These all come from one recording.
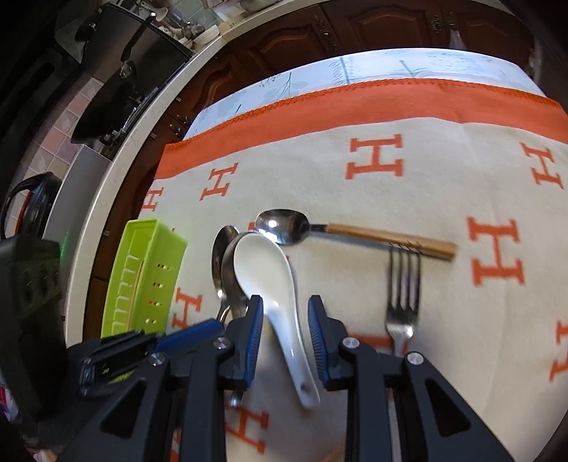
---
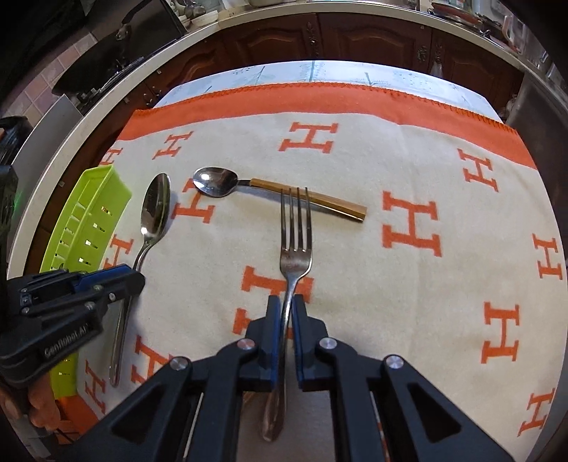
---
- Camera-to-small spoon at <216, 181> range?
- Roughly 17 cm.
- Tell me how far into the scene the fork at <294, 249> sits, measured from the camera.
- Roughly 14 cm.
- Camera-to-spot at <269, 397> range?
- Roughly 11 cm.
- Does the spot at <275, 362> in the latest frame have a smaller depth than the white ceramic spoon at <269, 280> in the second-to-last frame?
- Yes.
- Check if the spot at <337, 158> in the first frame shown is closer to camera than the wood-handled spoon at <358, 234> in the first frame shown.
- No.
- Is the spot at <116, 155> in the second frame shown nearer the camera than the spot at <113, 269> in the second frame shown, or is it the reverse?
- The spot at <113, 269> in the second frame shown.
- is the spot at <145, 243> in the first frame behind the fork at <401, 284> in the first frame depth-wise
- Yes.
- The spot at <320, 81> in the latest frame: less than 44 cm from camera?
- Yes.
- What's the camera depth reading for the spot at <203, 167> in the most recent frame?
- Roughly 19 cm.
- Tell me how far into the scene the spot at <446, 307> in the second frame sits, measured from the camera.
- Roughly 11 cm.
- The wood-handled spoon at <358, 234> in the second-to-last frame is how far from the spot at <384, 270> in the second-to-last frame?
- Roughly 3 cm.
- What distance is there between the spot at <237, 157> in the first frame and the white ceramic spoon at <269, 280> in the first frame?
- Roughly 16 cm.
